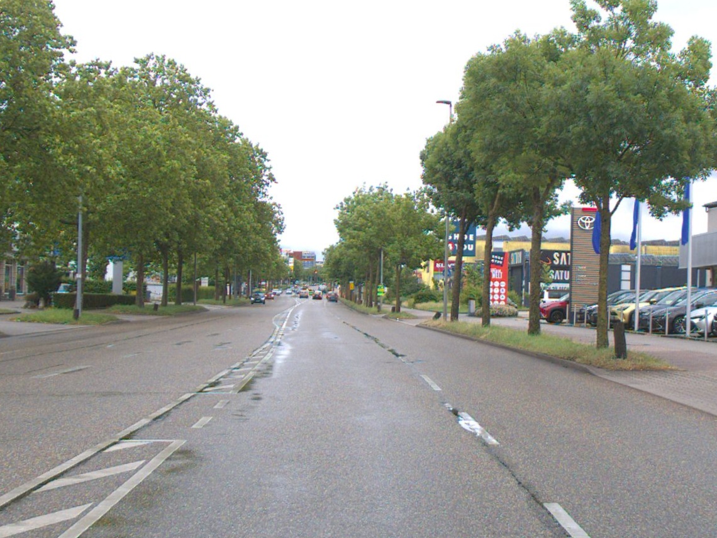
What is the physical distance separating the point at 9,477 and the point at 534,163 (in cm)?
1750

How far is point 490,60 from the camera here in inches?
838

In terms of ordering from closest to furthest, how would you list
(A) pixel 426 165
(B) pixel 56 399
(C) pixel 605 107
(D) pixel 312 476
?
(D) pixel 312 476 < (B) pixel 56 399 < (C) pixel 605 107 < (A) pixel 426 165

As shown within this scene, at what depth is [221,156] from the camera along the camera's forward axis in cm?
6614

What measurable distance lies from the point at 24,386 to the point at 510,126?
10959 mm

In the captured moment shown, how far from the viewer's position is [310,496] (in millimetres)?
7523

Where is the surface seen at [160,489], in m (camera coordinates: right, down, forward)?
(-1.50, 1.59, 7.69)

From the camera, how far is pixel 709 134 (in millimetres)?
19234

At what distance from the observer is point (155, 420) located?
11.7m

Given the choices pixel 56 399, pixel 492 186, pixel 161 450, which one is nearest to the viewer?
pixel 161 450

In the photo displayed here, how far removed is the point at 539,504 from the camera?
729 centimetres

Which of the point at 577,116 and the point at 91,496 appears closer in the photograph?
the point at 91,496

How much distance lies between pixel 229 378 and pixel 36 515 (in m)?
10.7

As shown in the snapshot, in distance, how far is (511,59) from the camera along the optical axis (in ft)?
68.3

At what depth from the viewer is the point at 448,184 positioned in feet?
143

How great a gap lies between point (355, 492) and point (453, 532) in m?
1.40

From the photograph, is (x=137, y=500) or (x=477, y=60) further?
(x=477, y=60)

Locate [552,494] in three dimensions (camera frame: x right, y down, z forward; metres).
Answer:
(1.48, 1.64, 7.66)

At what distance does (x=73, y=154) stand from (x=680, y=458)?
26922mm

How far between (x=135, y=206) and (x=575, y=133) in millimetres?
33887

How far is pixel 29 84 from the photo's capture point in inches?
1274

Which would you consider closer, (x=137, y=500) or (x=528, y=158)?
(x=137, y=500)

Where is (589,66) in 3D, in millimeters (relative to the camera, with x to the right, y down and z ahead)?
(4395, -3668, 19253)
